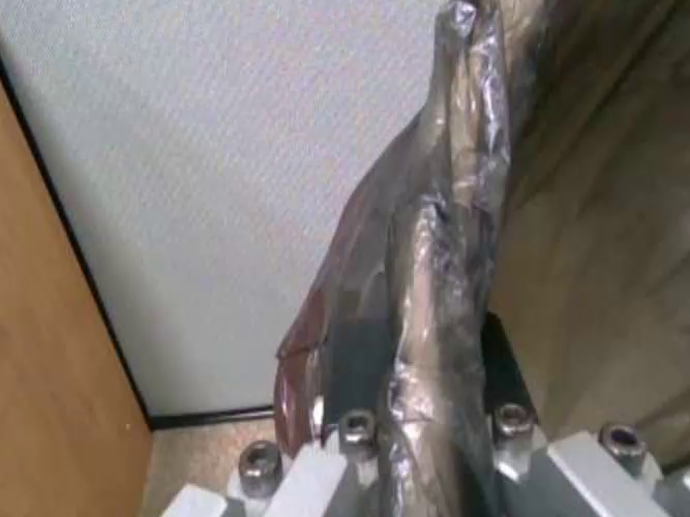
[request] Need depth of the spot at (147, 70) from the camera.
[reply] 37.1 centimeters.
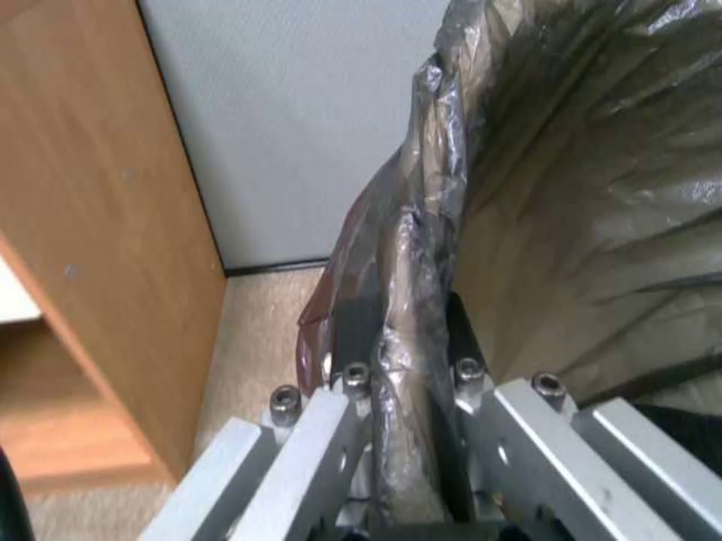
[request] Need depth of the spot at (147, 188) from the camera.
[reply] 45.6 centimeters.
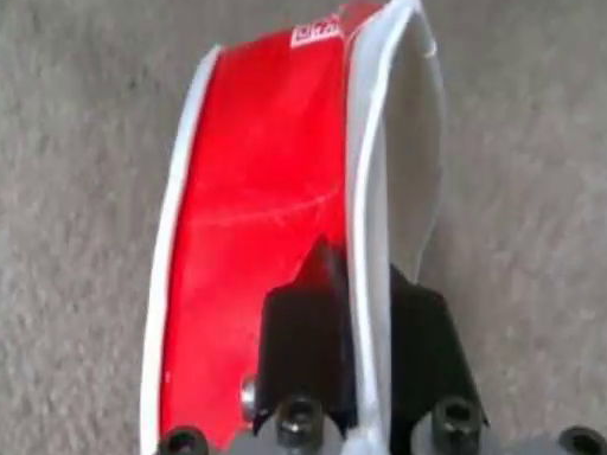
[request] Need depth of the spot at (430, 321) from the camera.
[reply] 11.4 centimeters.
